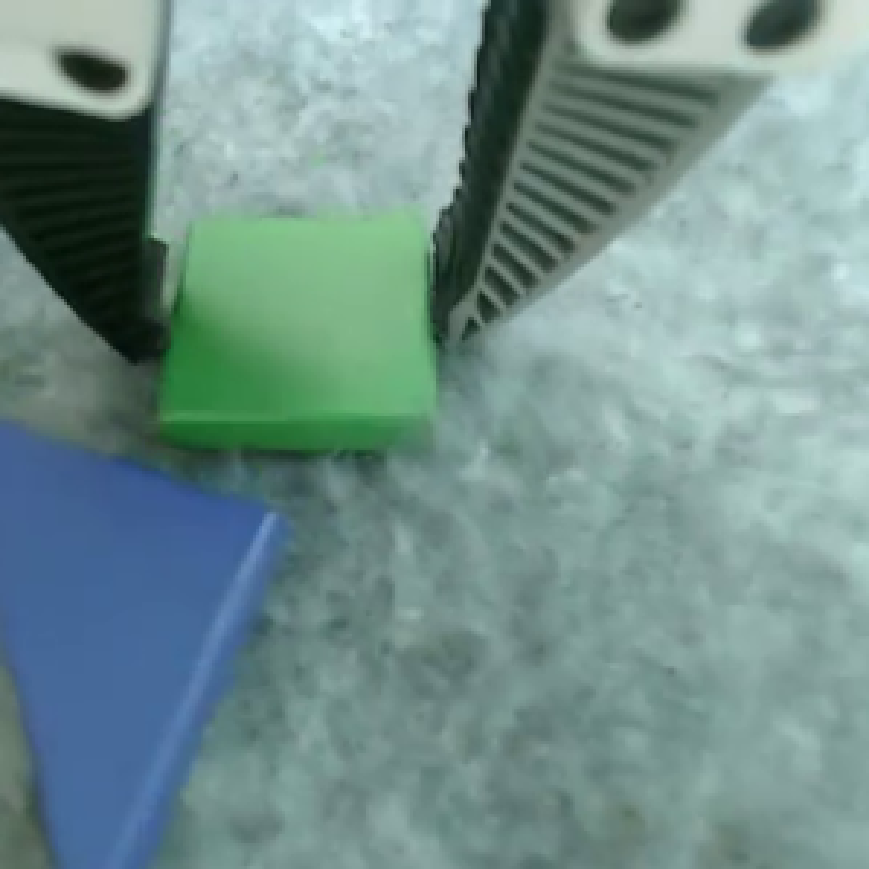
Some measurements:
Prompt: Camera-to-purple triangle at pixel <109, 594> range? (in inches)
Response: 3.7

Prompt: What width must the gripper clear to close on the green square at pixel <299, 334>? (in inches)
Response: 1.4

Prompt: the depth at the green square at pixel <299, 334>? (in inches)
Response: 4.3

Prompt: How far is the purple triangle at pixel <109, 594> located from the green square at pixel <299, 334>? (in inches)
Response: 1.6

